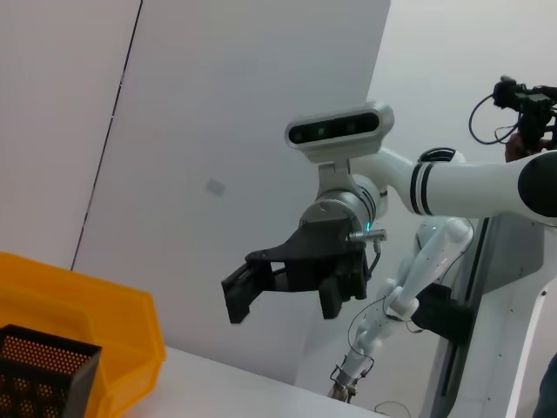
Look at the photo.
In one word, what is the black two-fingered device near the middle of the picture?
Gripper
Does the camera see point (526, 353) at a greater distance than the spot @ (87, 322)?
Yes
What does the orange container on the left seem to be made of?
Hard plastic
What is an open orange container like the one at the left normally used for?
It is used for holding and storing things.
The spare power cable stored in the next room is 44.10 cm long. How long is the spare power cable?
44.10 cm
